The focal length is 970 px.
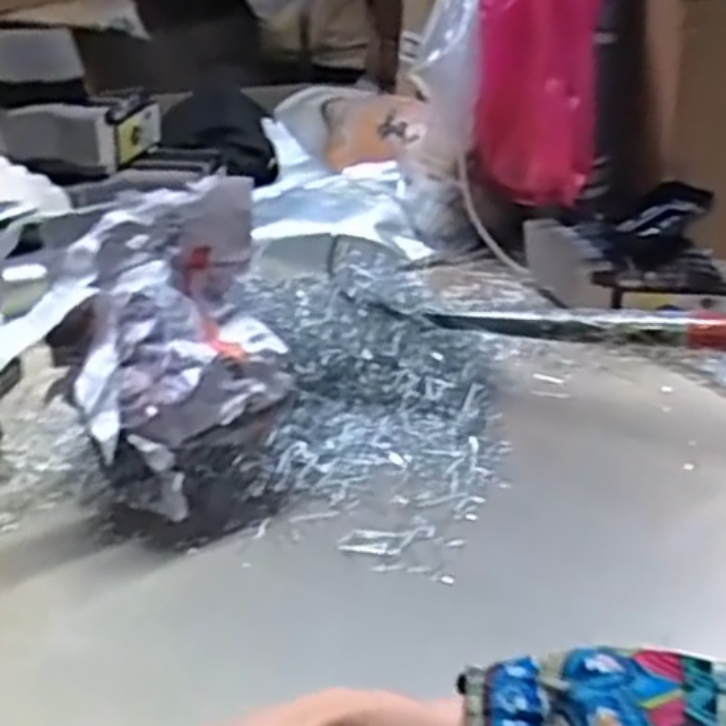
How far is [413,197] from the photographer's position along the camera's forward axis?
1001mm

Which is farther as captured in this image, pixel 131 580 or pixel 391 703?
pixel 131 580

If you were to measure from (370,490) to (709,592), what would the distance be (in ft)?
0.72

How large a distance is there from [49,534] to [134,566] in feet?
0.22

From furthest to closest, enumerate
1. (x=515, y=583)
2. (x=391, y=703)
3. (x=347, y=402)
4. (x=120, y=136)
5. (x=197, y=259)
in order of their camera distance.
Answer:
(x=120, y=136) → (x=347, y=402) → (x=197, y=259) → (x=515, y=583) → (x=391, y=703)

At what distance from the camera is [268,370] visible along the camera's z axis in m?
0.62

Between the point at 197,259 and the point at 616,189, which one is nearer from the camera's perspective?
the point at 197,259

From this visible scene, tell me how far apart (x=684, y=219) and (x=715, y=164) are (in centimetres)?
18.1

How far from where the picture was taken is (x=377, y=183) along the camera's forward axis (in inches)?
39.37

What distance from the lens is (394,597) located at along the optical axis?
570mm

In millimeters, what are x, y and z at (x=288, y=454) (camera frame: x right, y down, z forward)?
(-51, 62, 672)

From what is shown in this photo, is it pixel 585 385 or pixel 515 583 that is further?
pixel 585 385

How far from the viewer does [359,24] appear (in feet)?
9.06

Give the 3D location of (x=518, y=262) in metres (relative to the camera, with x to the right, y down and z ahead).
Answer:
(0.151, -0.097, 0.924)

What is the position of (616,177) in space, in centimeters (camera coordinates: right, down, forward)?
(25.1, -18.4, 93.9)

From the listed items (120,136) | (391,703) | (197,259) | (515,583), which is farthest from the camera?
(120,136)

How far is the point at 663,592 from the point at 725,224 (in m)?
0.60

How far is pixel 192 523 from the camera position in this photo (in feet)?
2.03

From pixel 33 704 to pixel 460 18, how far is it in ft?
2.04

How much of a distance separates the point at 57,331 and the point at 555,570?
0.34 meters

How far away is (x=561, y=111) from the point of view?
84.5 centimetres

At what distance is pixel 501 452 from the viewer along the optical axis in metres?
0.67

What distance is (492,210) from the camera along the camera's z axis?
0.94m
